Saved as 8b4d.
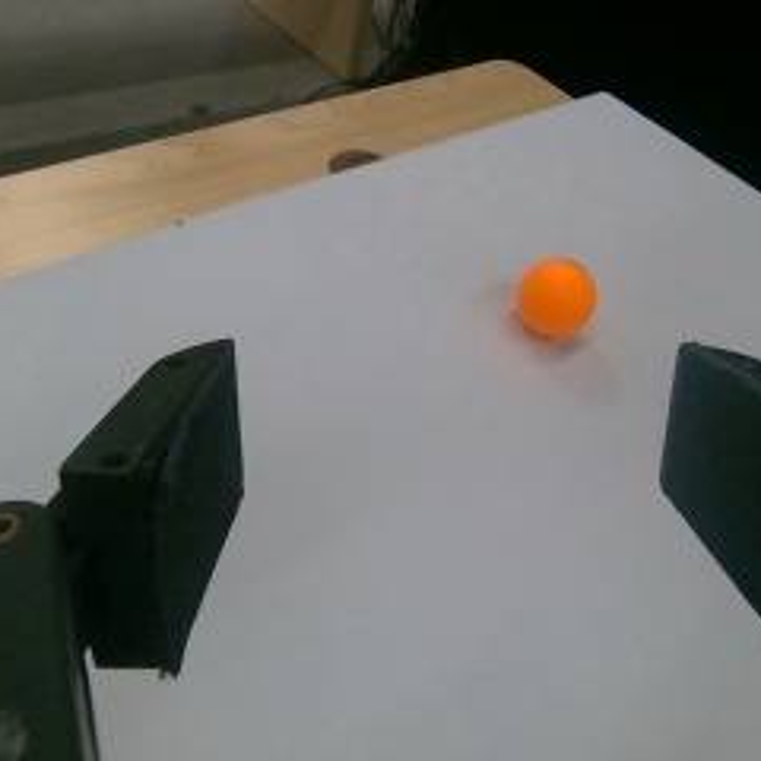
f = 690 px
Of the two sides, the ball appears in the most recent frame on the right.
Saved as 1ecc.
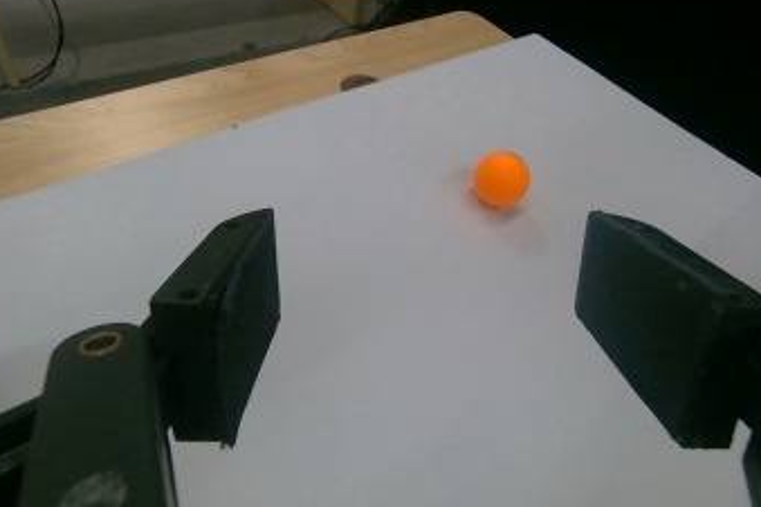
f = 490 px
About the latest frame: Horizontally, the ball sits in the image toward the right.
